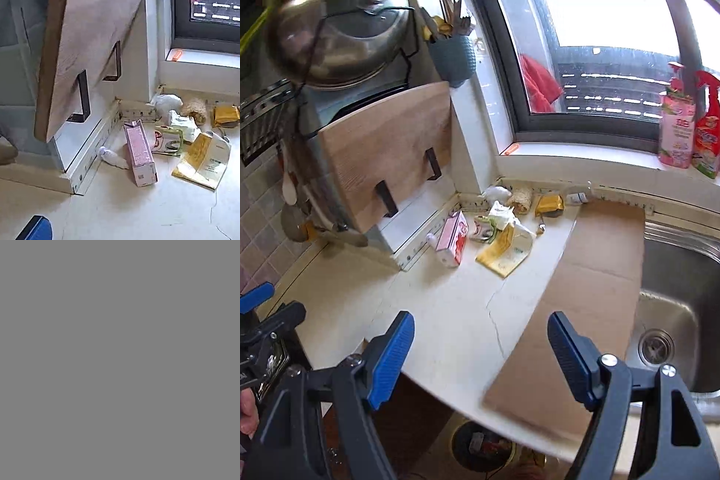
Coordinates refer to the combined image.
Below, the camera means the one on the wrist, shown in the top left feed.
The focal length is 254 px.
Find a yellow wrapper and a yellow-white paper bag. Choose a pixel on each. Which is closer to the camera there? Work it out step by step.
Yellow wrapper: pixel (226, 116), depth ~ 57.7 cm
Yellow-white paper bag: pixel (202, 161), depth ~ 50.1 cm
Depths: 50.1 < 57.7
Closer: yellow-white paper bag
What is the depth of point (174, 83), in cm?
67.7
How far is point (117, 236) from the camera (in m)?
0.380
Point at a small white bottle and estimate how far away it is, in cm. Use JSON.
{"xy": [112, 157], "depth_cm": 49.7}
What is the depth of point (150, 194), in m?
0.446
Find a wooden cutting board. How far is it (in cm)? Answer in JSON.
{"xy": [89, 44], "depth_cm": 31.1}
